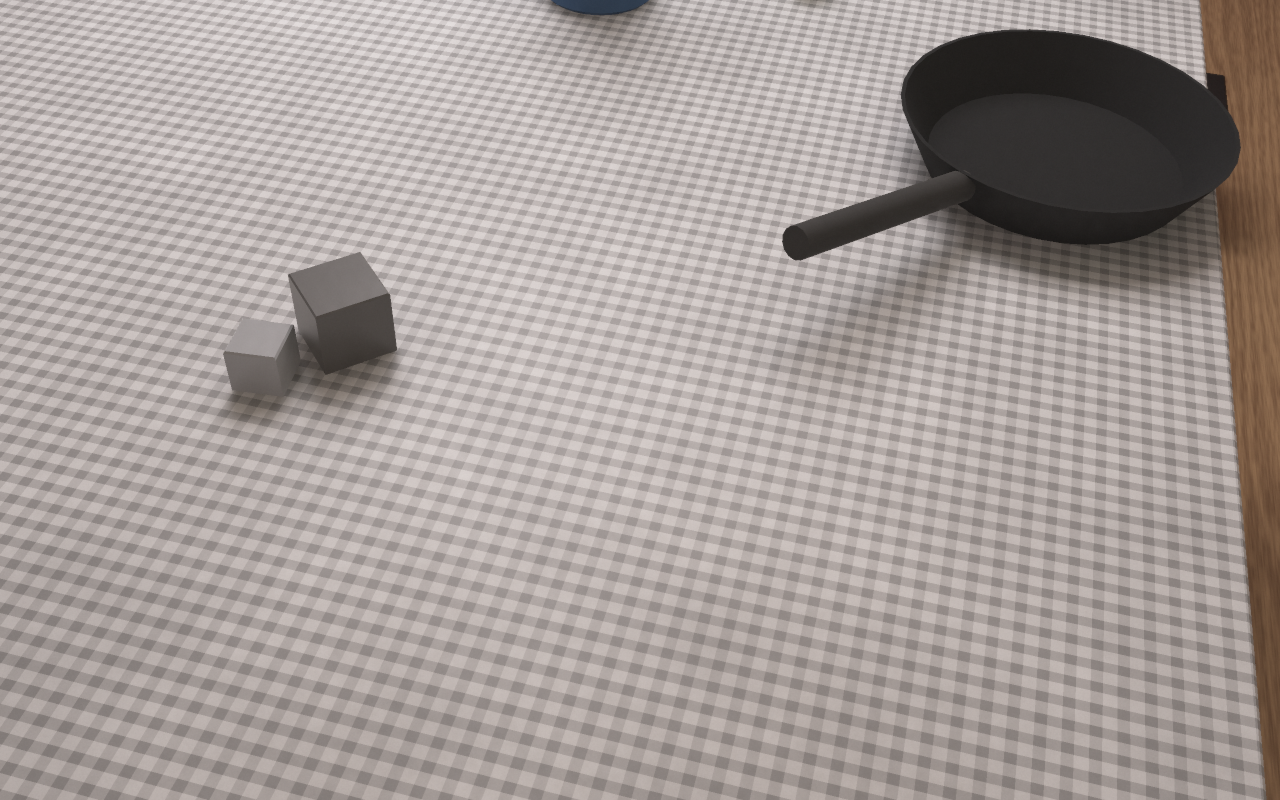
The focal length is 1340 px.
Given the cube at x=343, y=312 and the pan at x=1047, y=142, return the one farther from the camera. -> pan
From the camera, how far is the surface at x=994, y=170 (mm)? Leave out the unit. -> 985
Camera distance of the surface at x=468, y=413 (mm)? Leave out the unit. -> 794
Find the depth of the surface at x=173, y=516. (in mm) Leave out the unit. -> 730
